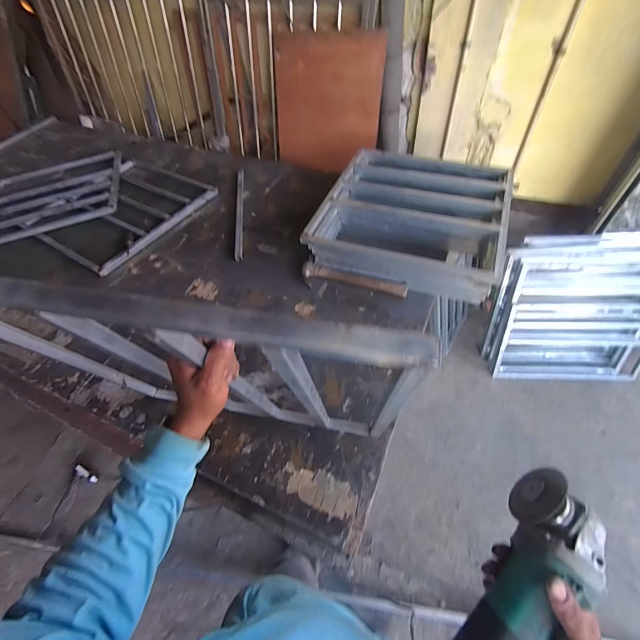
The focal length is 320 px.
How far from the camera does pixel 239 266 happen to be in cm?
103.9

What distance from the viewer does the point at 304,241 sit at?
3.065 feet

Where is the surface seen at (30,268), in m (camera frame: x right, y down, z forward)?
(-0.958, -0.170, 1.049)

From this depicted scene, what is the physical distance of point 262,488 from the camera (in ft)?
2.129

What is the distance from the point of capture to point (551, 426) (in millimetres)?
1380

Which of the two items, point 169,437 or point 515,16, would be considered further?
point 515,16

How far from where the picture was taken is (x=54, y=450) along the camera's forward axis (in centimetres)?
141.4

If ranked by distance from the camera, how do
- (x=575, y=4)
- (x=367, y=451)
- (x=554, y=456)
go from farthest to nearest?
(x=554, y=456)
(x=575, y=4)
(x=367, y=451)

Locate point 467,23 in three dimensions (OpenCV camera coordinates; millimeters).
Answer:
(528, -1060, 1133)

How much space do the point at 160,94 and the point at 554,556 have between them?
235.1 cm

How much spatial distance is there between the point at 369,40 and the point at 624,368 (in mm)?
1805

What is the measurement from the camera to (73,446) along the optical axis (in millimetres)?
1409

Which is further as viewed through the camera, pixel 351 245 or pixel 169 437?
pixel 351 245

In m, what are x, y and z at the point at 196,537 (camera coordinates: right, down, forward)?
(-0.480, 0.846, 1.235)

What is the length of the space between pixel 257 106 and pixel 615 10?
137.6 cm

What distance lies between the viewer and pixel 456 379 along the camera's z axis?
5.199 feet

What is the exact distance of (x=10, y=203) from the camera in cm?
129.6

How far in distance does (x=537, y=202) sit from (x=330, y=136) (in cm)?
107.0

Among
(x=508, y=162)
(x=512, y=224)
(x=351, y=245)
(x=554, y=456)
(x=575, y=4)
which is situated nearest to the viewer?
(x=351, y=245)

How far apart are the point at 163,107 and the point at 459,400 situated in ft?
7.344

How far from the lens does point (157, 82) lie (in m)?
1.730

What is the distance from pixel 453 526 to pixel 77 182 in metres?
2.059

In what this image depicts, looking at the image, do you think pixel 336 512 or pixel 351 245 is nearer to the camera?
pixel 336 512
